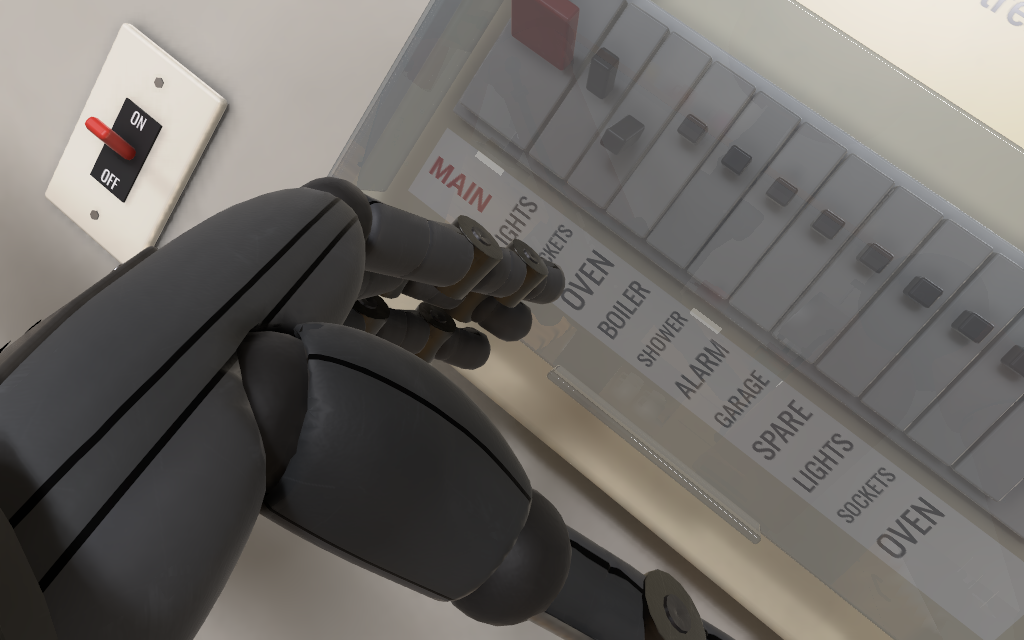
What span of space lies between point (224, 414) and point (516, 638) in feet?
1.17

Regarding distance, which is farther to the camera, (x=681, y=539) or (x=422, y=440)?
(x=681, y=539)

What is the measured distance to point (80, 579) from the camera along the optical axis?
2.19 inches

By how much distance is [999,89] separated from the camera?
22.8 centimetres

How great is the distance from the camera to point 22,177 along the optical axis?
0.45 meters

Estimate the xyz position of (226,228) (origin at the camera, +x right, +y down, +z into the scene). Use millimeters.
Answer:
(-37, -12, 94)

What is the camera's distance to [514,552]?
9.1cm

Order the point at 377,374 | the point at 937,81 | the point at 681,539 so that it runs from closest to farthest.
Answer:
the point at 377,374
the point at 937,81
the point at 681,539

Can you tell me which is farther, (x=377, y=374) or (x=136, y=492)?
(x=377, y=374)

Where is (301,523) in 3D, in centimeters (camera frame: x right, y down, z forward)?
(-2.4, 2.3, 8.1)

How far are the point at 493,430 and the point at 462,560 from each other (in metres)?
0.02

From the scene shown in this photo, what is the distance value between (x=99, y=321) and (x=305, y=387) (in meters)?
0.02

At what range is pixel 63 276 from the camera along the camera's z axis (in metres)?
0.45

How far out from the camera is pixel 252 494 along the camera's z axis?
7.2cm

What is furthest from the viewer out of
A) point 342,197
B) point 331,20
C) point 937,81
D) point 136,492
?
point 331,20

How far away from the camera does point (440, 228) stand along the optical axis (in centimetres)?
14.0

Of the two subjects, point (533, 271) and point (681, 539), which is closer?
point (533, 271)

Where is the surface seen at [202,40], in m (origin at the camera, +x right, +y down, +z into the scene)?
(-0.172, -0.155, 0.397)

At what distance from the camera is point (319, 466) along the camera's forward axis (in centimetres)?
7.7

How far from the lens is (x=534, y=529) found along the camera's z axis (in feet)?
0.31

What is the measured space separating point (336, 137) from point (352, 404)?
0.33 m

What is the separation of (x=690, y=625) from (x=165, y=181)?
39.4cm
